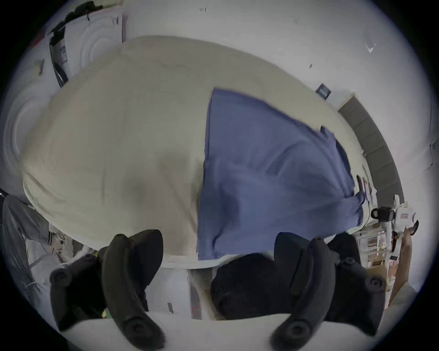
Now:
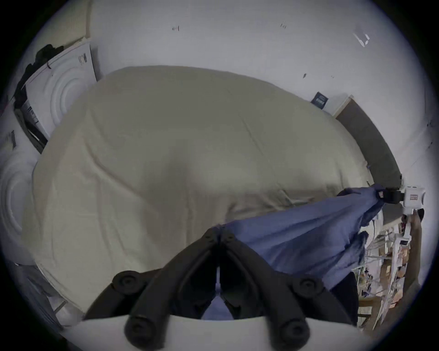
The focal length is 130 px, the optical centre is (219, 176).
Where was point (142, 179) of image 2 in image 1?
[175, 84]
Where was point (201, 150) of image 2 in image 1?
[221, 80]
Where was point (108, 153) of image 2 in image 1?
[146, 71]
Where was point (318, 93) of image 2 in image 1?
[322, 85]
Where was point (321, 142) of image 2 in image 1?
[319, 113]
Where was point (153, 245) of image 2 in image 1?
[175, 118]
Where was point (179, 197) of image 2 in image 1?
[203, 96]
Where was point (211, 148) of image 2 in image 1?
[228, 81]
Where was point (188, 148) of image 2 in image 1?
[212, 77]
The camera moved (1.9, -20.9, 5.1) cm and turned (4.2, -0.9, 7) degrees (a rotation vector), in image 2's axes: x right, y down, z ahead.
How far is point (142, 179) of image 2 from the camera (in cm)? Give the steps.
Same point in image 1: (175, 84)
Lens distortion: too large to triangulate
Depth ≈ 23.6 cm
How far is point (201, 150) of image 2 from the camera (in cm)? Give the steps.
Same point in image 1: (221, 80)
Lens distortion: too large to triangulate
Depth ≈ 29.8 cm
